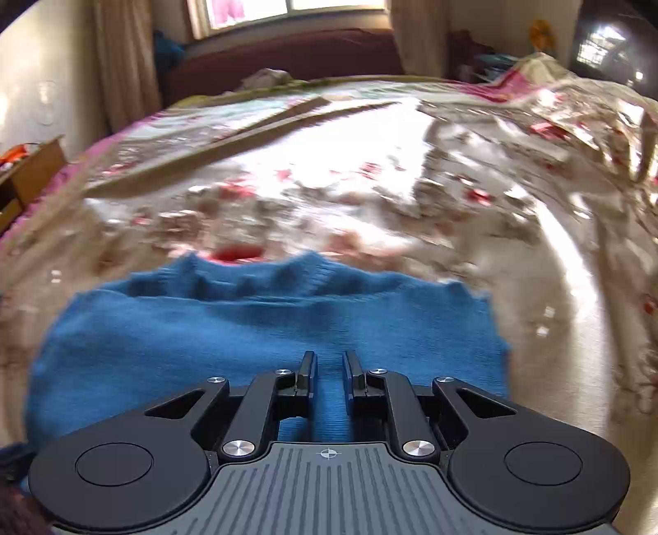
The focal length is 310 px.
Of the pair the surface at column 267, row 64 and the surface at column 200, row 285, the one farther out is the surface at column 267, row 64.
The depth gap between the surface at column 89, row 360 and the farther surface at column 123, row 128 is 147.0 cm.
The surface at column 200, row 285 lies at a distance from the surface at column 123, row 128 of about 228.4 cm.
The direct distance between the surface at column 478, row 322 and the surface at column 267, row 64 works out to 199.5 cm.
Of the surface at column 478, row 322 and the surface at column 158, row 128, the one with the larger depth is the surface at column 158, row 128.
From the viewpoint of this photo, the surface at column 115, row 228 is 32.2 cm away.
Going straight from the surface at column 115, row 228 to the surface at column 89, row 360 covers 22.8 cm.
